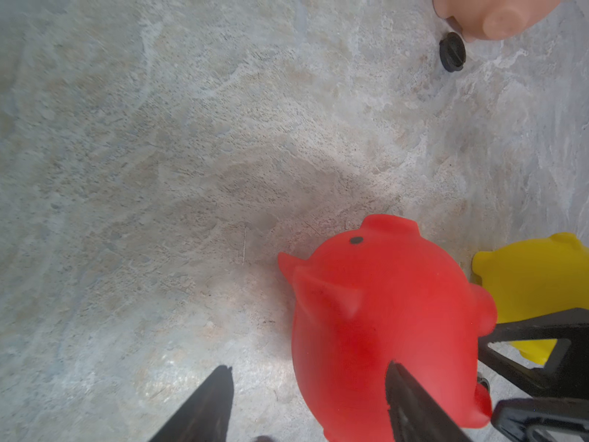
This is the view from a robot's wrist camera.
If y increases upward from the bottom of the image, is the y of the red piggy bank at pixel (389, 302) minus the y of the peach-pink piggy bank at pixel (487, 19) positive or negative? negative
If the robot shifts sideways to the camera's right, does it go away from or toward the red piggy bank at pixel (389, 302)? toward
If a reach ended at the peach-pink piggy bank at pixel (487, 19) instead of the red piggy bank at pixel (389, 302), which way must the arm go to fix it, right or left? left
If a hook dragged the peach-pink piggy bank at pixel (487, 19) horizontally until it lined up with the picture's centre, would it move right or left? left
